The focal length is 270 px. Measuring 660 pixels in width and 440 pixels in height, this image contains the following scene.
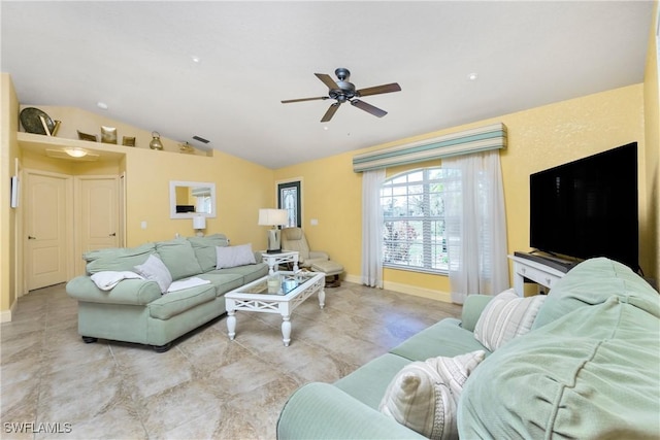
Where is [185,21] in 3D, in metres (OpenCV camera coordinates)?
(-1.22, -1.67, 2.24)

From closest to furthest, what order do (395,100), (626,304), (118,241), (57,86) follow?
(626,304), (395,100), (57,86), (118,241)

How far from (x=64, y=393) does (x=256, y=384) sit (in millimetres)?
1257

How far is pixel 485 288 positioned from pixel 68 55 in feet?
18.1

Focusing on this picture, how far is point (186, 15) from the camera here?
85.9 inches

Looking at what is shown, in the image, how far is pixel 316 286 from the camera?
3.15m

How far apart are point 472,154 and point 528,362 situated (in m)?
3.33

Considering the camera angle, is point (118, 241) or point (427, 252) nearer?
point (427, 252)

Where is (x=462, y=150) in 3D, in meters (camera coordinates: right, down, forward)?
(1.63, -0.85, 3.28)

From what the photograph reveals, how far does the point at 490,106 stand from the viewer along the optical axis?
9.75 feet

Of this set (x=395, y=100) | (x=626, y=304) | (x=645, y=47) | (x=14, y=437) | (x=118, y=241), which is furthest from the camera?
(x=118, y=241)

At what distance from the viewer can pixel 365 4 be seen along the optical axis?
1.86m

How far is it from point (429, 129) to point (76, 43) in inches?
161

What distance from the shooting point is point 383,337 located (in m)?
2.57

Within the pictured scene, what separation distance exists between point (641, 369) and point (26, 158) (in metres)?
6.77

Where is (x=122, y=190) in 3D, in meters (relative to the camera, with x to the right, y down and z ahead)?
(-3.75, -0.54, 4.80)

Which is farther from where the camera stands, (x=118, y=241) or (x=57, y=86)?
(x=118, y=241)

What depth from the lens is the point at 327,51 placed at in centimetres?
234

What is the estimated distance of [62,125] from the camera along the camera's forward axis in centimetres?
423

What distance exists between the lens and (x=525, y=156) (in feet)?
9.82

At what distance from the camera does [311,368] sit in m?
2.06

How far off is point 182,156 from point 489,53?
16.0 feet

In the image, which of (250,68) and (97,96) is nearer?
(250,68)
